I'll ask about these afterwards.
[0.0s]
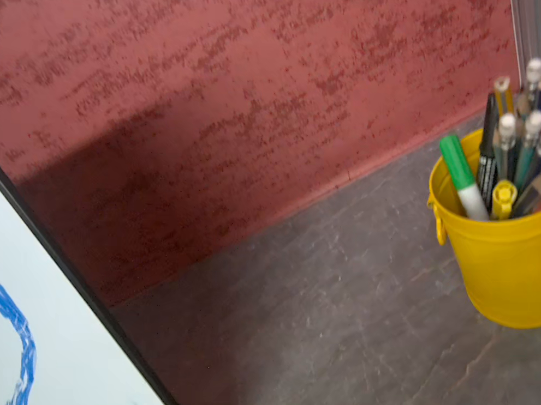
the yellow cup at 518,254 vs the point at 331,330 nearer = yellow cup at 518,254
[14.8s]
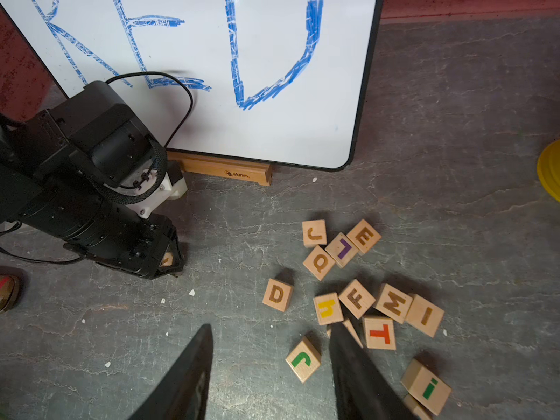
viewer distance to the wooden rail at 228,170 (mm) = 324
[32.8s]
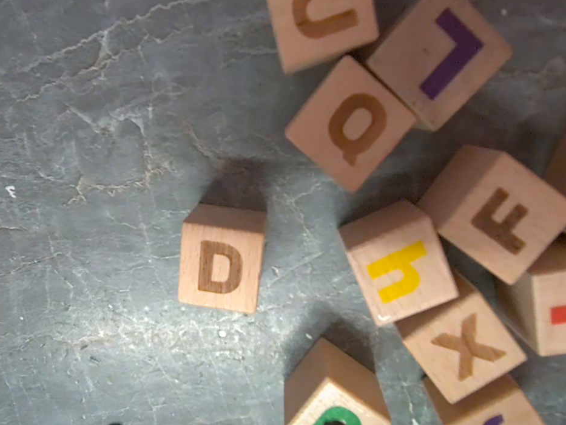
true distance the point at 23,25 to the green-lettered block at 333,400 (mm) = 184
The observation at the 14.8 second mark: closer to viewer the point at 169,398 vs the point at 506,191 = point at 169,398
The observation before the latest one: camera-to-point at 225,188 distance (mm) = 381
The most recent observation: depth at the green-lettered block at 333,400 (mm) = 156
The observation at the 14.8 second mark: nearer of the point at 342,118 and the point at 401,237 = point at 342,118
